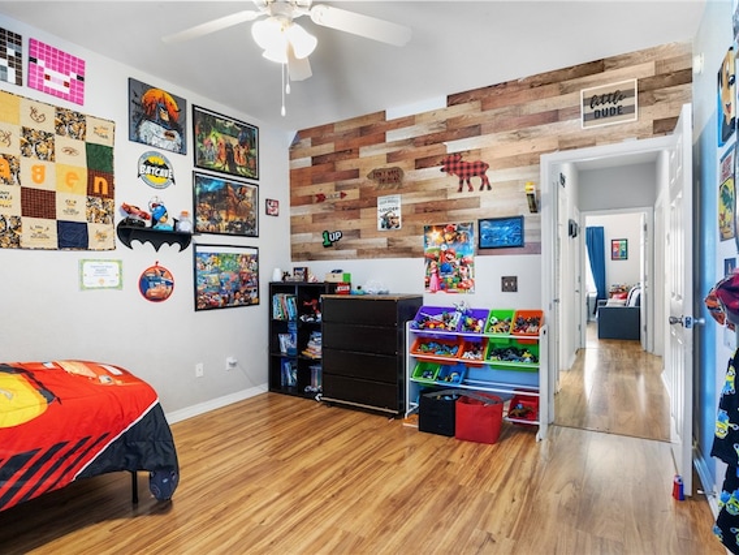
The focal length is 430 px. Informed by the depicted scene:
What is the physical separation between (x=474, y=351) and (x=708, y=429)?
1.52m

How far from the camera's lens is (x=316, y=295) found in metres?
4.28

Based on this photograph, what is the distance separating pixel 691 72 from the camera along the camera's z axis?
2778 mm

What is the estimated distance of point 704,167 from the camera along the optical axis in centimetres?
234

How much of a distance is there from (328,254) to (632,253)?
801 centimetres

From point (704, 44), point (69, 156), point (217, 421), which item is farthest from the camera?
point (217, 421)

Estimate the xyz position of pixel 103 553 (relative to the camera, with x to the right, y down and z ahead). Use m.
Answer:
(-1.13, 1.17, 1.82)

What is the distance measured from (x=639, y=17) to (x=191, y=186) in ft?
11.2

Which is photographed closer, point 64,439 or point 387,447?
point 64,439

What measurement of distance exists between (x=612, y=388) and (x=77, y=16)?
17.1 ft

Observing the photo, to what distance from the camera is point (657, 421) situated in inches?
128

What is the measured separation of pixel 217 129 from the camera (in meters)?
3.85

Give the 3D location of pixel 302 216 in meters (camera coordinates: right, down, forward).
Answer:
(-0.72, -0.65, 4.58)

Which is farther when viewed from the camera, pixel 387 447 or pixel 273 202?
pixel 273 202

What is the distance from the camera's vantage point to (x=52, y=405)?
6.04 feet

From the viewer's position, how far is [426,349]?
354cm

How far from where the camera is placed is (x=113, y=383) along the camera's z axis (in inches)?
84.8

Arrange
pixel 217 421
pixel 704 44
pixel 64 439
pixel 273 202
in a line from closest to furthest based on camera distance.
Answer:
pixel 64 439, pixel 704 44, pixel 217 421, pixel 273 202

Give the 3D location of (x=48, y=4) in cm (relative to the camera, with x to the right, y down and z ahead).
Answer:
(-186, -158, 249)

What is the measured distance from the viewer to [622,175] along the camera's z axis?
5.98m

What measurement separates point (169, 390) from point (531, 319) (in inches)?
115

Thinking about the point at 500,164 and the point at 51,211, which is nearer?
the point at 51,211

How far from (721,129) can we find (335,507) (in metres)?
2.60
